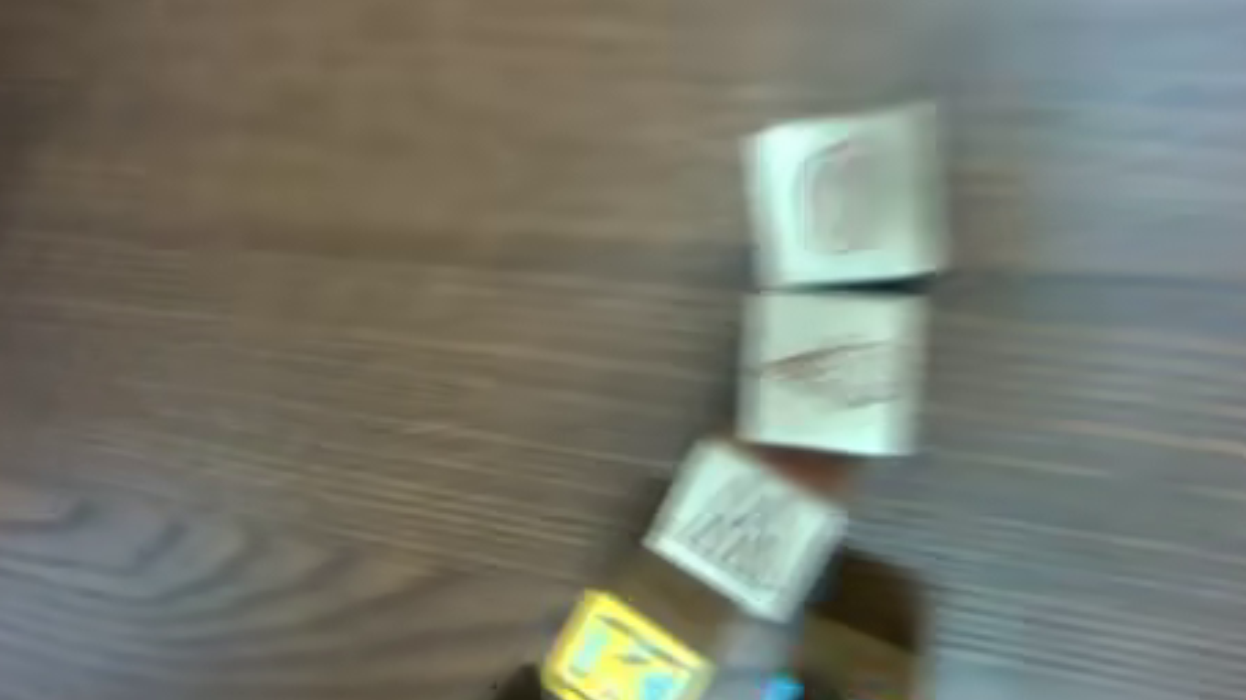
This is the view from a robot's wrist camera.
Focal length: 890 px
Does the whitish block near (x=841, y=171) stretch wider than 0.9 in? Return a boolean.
True

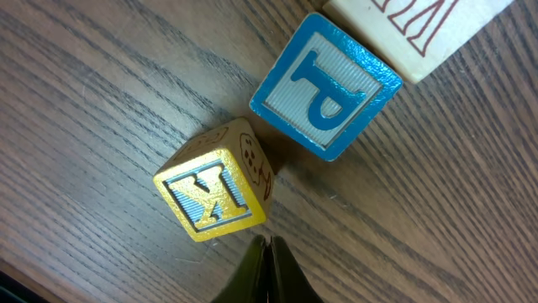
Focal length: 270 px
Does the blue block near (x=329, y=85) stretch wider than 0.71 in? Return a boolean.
True

